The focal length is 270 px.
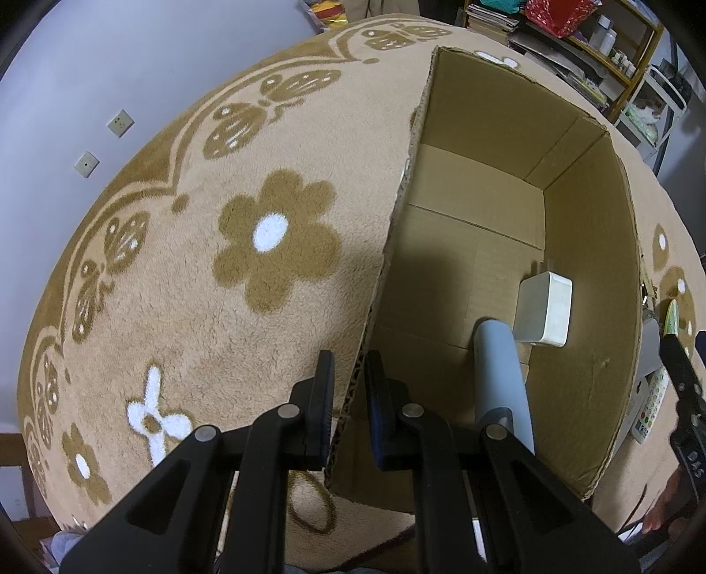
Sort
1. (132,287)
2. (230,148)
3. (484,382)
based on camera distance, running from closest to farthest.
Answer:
(484,382), (132,287), (230,148)

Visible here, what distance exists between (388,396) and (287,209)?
0.595ft

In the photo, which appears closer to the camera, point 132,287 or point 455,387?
point 455,387

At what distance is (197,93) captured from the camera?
11.61 inches

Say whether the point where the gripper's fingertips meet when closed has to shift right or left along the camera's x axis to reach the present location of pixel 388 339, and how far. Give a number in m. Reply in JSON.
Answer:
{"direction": "right", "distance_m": 0.027}

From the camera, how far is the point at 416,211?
20.5cm

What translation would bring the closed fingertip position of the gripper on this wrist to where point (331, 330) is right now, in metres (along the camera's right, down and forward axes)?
(-0.012, -0.005, 0.062)

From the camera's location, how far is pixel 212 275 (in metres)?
0.210

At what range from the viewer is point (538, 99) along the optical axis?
0.384ft

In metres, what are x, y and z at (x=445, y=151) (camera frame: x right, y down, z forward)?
(0.088, -0.125, 0.216)

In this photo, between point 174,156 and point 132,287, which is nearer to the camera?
point 132,287

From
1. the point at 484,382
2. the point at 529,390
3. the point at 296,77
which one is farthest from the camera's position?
the point at 296,77

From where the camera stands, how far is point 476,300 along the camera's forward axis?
18.8 centimetres

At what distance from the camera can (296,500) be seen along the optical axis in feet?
0.546

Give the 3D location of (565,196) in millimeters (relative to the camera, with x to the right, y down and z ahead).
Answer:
(183, -78, 167)

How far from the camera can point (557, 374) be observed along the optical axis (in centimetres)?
14.1

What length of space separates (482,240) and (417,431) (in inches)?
6.90

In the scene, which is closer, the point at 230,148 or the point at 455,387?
the point at 455,387

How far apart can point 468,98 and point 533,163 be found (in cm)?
8.8

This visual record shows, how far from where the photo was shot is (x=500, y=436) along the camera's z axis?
0.205ft

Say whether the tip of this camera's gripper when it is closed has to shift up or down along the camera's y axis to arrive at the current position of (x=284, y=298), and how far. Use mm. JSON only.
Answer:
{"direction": "up", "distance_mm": 27}

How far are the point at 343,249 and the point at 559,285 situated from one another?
163 mm

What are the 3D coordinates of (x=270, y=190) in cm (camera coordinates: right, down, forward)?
(-7.0, -8.7, 22.5)

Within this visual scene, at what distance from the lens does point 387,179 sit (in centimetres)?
21.7

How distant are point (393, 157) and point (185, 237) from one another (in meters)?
0.206

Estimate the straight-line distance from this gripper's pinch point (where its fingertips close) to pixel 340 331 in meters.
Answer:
0.062

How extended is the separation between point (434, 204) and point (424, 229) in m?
0.025
